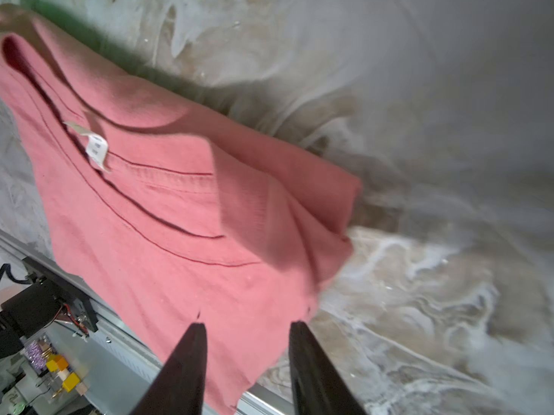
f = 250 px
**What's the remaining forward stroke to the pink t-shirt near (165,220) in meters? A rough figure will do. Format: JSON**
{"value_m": 0.07}

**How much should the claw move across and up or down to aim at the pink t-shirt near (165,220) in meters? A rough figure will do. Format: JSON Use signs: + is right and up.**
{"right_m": -0.05, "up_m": 0.00}

